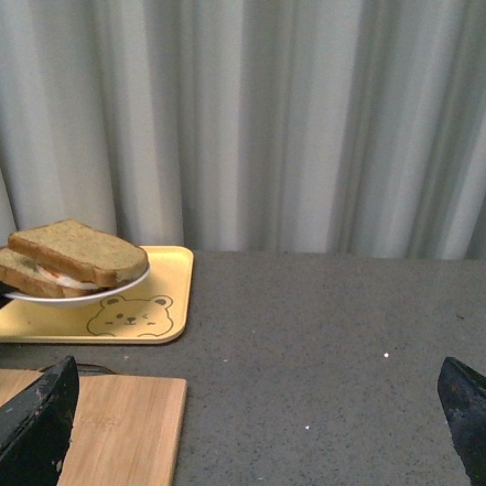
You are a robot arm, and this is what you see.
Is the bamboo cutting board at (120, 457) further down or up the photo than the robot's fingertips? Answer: down
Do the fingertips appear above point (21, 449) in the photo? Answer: yes
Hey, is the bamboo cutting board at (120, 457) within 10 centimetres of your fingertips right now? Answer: no
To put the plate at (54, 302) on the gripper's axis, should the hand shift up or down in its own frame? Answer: down
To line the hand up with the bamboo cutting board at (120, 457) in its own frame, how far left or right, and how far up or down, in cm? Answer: 9 centimetres left and 25 centimetres down
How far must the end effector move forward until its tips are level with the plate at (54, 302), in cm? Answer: about 30 centimetres
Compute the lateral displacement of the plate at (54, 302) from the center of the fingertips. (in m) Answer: 0.17 metres left
